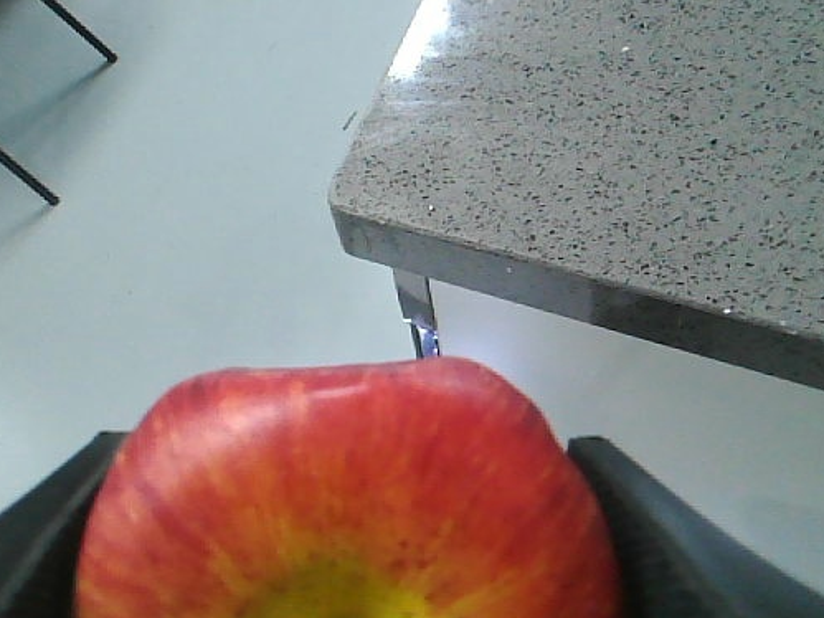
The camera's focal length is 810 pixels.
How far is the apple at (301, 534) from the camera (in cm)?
8.9
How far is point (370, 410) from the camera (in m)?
0.089
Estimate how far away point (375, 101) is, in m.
0.373
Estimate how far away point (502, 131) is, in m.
0.355
